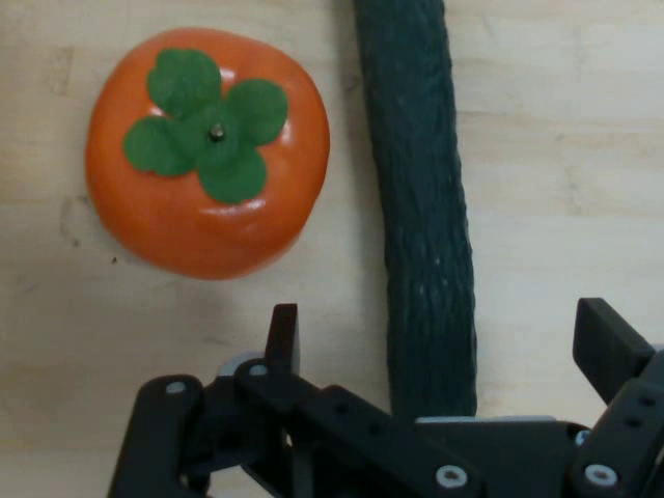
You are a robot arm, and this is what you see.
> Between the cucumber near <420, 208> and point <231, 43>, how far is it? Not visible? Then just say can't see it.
0.089 m
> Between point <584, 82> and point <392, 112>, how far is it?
0.105 m
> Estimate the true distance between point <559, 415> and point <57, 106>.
0.238 m
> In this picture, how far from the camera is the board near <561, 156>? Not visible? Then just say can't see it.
0.278 m
